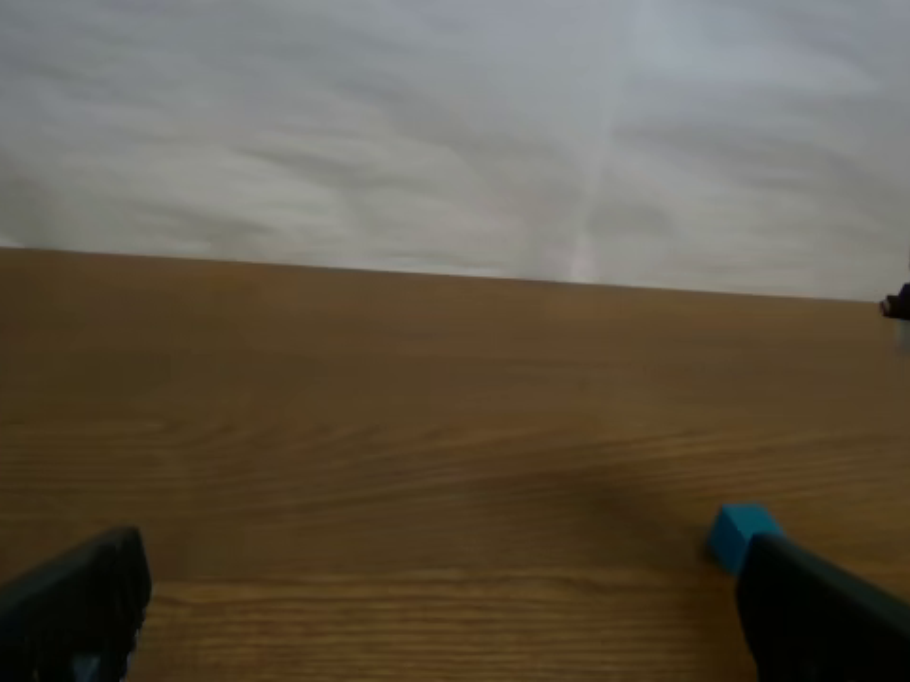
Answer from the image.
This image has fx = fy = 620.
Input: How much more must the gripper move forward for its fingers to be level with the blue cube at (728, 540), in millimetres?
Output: 193 millimetres
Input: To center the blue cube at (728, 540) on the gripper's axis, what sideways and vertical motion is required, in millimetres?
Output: 150 millimetres to the right, 175 millimetres down
